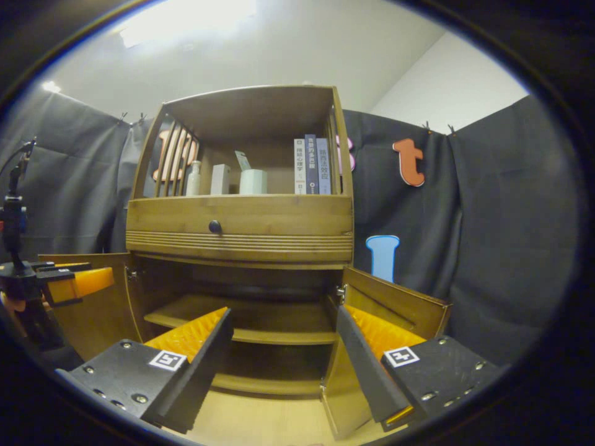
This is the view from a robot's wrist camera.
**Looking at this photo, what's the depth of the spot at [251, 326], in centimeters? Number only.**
45.5

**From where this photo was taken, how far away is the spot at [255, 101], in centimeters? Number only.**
53.5

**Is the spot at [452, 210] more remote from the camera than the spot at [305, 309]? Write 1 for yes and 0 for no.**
1

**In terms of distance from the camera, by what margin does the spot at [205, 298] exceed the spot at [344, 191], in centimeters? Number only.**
17.0

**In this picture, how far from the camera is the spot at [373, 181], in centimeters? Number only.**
81.1

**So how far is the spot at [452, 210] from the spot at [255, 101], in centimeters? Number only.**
99.6

